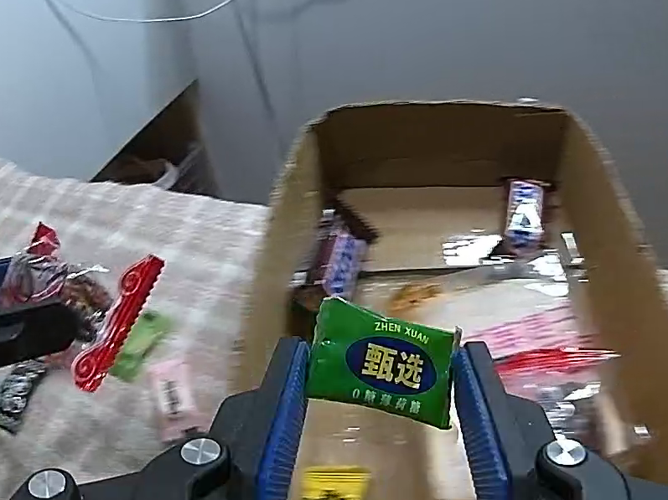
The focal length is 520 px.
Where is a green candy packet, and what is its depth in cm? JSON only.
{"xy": [375, 361], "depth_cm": 11.4}
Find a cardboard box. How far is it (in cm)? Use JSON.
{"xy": [422, 172], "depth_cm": 32.9}
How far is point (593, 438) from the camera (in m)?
0.145
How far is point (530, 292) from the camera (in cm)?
21.2
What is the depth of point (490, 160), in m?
0.322
